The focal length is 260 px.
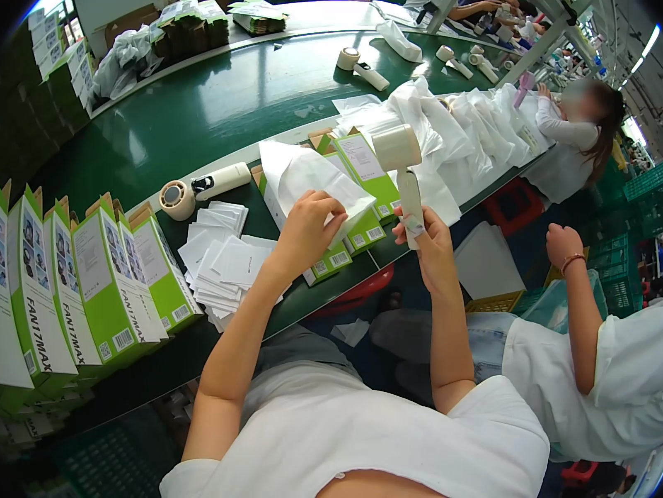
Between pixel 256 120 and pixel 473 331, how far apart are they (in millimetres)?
692

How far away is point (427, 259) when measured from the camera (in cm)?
31.5

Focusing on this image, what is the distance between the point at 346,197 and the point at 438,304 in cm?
21.8

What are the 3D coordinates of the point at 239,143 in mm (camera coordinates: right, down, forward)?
(-198, -226, 490)

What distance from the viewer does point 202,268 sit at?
36.7 centimetres

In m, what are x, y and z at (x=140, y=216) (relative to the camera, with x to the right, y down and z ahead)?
(-0.359, -0.064, 0.380)

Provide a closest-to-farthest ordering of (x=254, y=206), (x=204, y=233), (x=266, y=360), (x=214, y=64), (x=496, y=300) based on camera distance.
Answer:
(x=204, y=233)
(x=254, y=206)
(x=266, y=360)
(x=214, y=64)
(x=496, y=300)

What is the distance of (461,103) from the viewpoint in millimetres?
511

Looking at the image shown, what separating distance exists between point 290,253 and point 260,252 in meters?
0.111

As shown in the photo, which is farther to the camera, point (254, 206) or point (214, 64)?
point (214, 64)

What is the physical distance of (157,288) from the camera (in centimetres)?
30.9

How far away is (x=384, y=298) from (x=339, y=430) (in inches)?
38.49

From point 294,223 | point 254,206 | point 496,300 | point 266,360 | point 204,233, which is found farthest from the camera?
point 496,300

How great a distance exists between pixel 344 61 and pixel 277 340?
0.727m

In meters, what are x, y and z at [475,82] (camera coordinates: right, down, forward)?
(0.628, -0.746, 0.817)

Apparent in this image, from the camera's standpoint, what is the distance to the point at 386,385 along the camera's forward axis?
102.1 centimetres

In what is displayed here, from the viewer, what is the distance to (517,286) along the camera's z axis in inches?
49.90

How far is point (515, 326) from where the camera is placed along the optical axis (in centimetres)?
43.6

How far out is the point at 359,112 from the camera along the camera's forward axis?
21.10 inches

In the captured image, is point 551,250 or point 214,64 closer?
point 551,250

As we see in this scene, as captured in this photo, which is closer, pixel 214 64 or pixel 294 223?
pixel 294 223

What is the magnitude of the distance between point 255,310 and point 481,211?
1.479 m

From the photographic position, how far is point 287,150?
42.8cm
